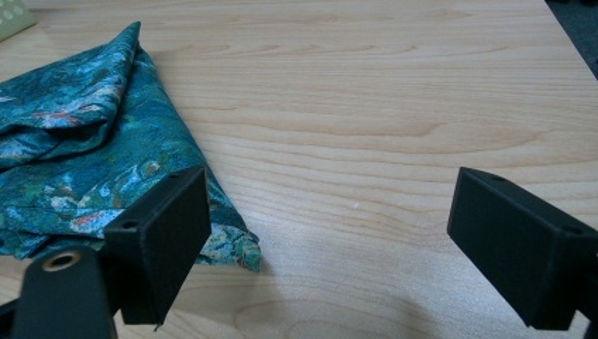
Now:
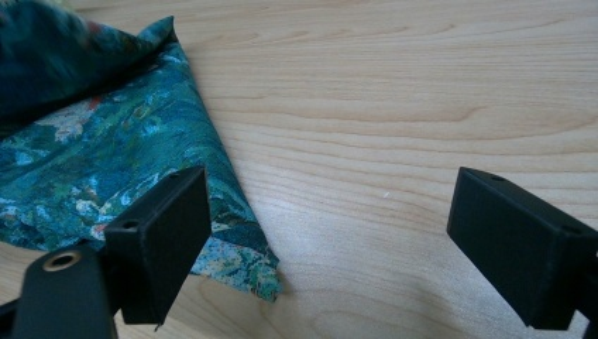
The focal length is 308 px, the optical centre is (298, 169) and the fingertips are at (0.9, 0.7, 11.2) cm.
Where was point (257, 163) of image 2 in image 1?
[229, 174]
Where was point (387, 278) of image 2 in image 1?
[358, 286]
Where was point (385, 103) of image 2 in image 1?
[354, 118]
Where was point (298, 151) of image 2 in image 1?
[270, 163]
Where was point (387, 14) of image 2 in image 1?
[354, 33]
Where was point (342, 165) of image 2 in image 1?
[313, 177]
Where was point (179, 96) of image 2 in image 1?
[150, 97]
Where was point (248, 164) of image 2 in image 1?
[221, 175]
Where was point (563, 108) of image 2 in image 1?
[510, 125]
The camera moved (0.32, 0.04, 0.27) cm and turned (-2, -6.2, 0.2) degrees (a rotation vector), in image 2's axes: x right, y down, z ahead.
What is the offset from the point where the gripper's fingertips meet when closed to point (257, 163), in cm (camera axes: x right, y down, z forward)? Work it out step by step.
Match in image 1: (229, 174)
Lens distortion: small
Without the rotation = (229, 174) rotated by (2, 6.2, -0.2) degrees = (263, 163)
Shift in x = 263 - 257 = 6 px, too small to triangulate
Depth ≈ 17.5 cm
Right of the camera = (x - centre x) · depth / focal length = (257 - 298) · 17.5 / 308 = -2.3 cm
Down from the camera = (y - centre y) · depth / focal length = (163 - 169) · 17.5 / 308 = -0.3 cm
From the fingertips = (right, down, depth) - fingertips = (-2.3, -0.3, 17.5) - (0.9, 0.7, 11.2) = (-3.2, -1.0, 6.3) cm
Between the fingers? no
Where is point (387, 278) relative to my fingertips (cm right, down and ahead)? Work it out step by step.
Match in image 1: (358, 286)
Lens distortion: small
Without the rotation = (358, 286) rotated by (2, 6.2, -0.2) degrees = (393, 277)
Shift in x = 393 - 387 = 6 px, too small to triangulate
Depth ≈ 11.8 cm
Right of the camera = (x - centre x) · depth / focal length = (387 - 298) · 11.8 / 308 = 3.4 cm
Down from the camera = (y - centre y) · depth / focal length = (278 - 169) · 11.8 / 308 = 4.2 cm
From the fingertips = (right, down, depth) - fingertips = (3.4, 4.2, 11.8) - (0.9, 0.7, 11.2) = (2.5, 3.5, 0.6) cm
Between the fingers? no
